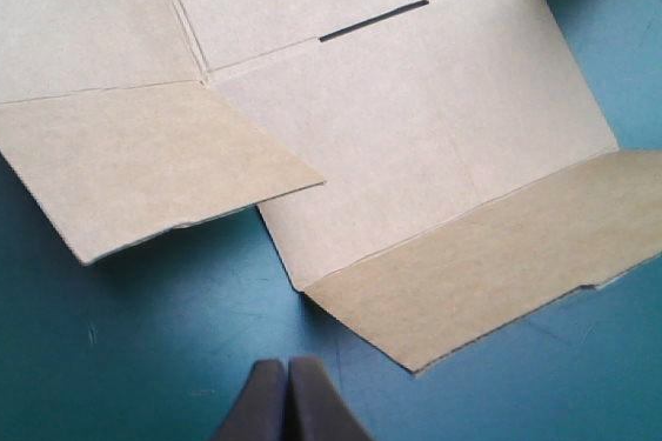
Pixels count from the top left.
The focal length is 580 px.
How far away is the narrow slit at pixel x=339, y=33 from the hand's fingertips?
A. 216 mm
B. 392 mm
A.
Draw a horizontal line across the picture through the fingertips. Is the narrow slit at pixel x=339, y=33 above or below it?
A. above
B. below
A.
